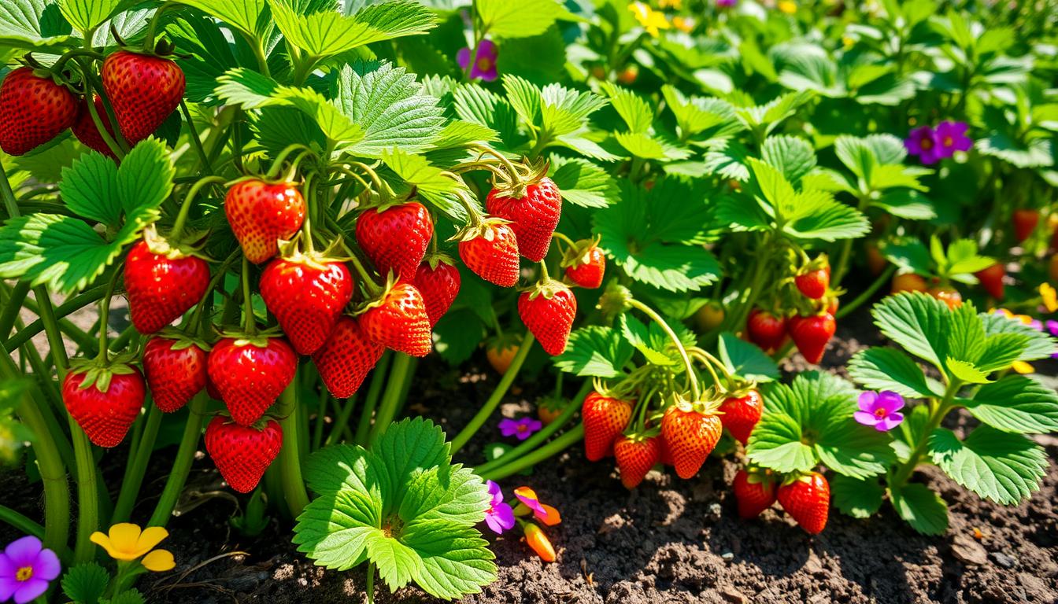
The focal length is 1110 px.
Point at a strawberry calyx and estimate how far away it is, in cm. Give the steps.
Location: (101, 370)
Edges: (71, 373), (131, 366)
Apparent span = √((131 - 71)² + (373 - 366)²) = 60 px
Real span ≈ 2.3 cm
Distance = focal length × real span / apparent span = 1110 × 2.3 / 60 = 42.5 cm
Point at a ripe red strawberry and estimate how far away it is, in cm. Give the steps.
Location: (306, 297)
Edges: (303, 254), (310, 353)
Apparent span = √((310 - 303)² + (353 - 254)²) = 99 px
Real span ≈ 3.6 cm
Distance = focal length × real span / apparent span = 1110 × 3.6 / 99 = 40.4 cm
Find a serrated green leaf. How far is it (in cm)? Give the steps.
Location: (990, 462)
Edges: (929, 445), (1042, 477)
Apparent span = √((1042 - 929)² + (477 - 445)²) = 117 px
Real span ≈ 6.1 cm
Distance = focal length × real span / apparent span = 1110 × 6.1 / 117 = 57.9 cm
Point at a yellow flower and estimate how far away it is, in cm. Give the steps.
Location: (137, 545)
Edges: (92, 533), (175, 563)
Apparent span = √((175 - 92)² + (563 - 533)²) = 88 px
Real span ≈ 3.7 cm
Distance = focal length × real span / apparent span = 1110 × 3.7 / 88 = 46.7 cm
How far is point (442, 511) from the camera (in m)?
0.487
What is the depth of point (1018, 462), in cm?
57.9
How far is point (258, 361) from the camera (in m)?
0.417
